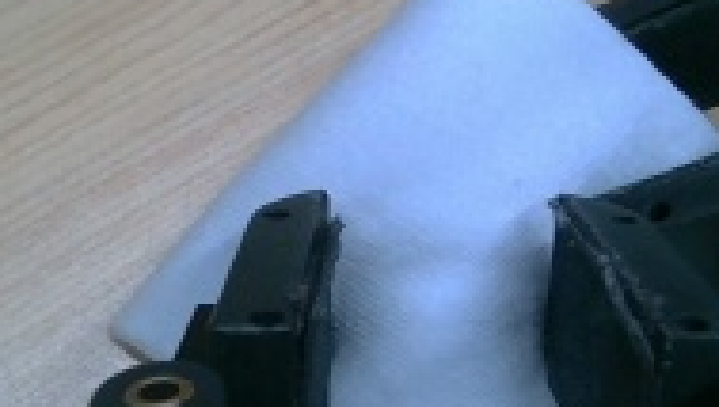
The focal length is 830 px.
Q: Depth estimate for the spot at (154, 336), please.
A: 0.102m.
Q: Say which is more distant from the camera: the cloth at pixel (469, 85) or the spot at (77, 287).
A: The spot at (77, 287).
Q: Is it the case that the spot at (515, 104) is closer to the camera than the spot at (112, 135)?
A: Yes.
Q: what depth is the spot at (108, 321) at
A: 0.129m.
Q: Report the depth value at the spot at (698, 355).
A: 0.067m.
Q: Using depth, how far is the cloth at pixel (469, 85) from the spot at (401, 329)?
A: 0.034m.
